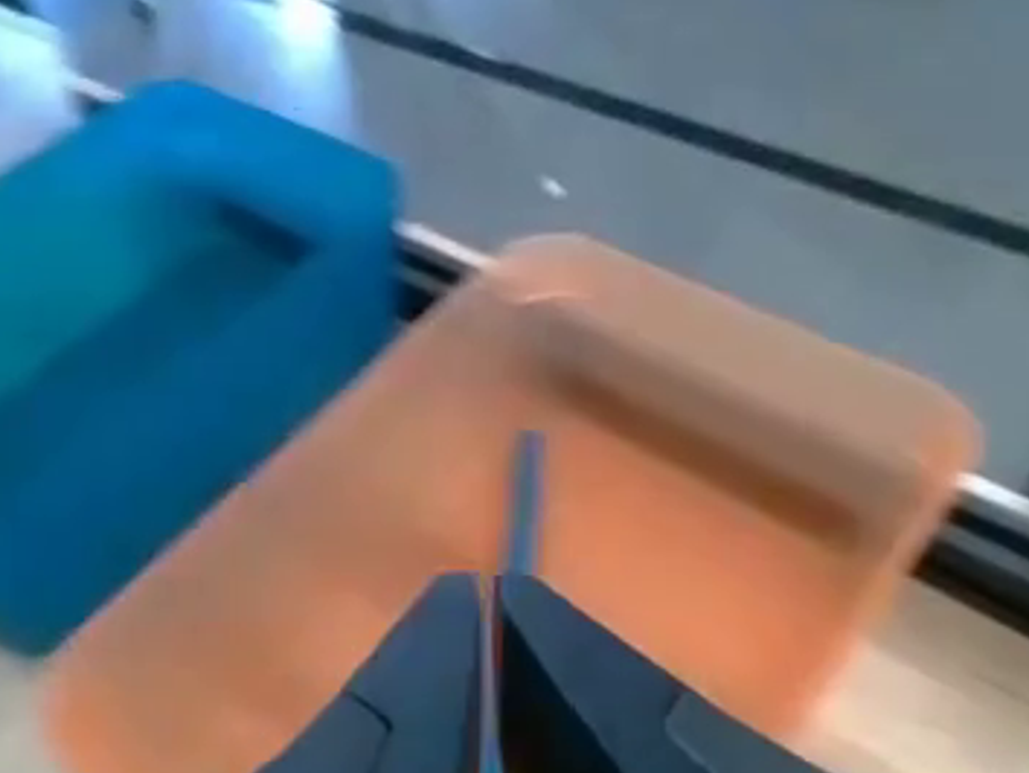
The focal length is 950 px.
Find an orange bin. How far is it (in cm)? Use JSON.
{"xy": [757, 460], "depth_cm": 27.0}
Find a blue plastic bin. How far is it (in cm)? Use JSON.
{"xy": [33, 385], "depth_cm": 34.3}
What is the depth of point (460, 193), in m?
1.55
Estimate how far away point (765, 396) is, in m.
0.25
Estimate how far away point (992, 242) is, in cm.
137.3
